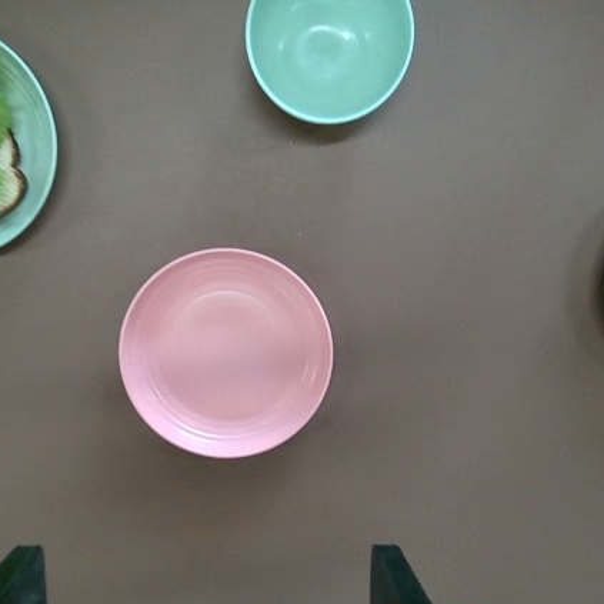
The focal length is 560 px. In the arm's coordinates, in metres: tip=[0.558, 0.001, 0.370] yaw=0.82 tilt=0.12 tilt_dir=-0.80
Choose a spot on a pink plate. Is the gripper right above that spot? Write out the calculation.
Pink plate: at (226, 351)
Spot straight below the gripper: (235, 333)
Offset right in the image ≈ -0.010 m
Offset up in the image ≈ -0.017 m
Image right, in the arm's axes = (cos(yaw), sin(yaw)) = (cos(0.82), sin(0.82)) = (0.682, 0.731)
Image up, in the arm's axes = (-sin(yaw), cos(yaw)) = (-0.731, 0.682)
Move = offset right × image right + offset up × image up = -0.010 × (0.682, 0.731) + (-0.017) × (-0.731, 0.682) = (0.006, -0.019) m
Goal = tip + move = (0.558, 0.001) + (0.006, -0.019) = (0.564, -0.018) m
Distance to move = √(0.006² + (-0.019)²) = 0.01992 m
Lined up (within 0.02 m)? 0.01992 < 0.02, so yes
